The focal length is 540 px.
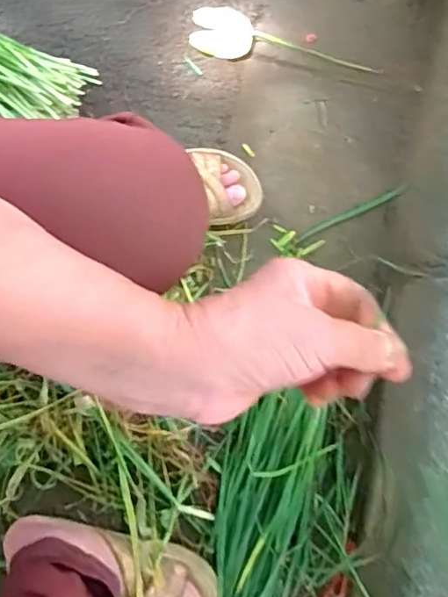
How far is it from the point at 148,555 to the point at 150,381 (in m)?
0.521

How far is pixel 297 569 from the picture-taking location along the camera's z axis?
2.582 ft

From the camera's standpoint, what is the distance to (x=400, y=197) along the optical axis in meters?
0.800

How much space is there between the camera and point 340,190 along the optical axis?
79.7 cm

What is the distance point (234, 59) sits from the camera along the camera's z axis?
0.748 metres

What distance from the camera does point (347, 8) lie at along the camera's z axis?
0.779 m

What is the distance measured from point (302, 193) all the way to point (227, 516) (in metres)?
0.415

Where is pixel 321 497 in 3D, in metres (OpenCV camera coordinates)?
(0.106, 0.222, 0.791)

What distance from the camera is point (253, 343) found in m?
0.262

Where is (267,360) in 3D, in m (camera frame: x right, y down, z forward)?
(0.016, 0.023, 0.265)

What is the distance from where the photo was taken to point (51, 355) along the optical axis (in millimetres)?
260

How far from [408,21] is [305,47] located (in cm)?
16.2

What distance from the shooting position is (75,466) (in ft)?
2.382

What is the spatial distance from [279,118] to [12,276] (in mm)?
613

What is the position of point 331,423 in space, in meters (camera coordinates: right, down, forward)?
(0.126, 0.141, 0.804)

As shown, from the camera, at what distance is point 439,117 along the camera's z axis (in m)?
0.749

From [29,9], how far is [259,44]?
0.344 m
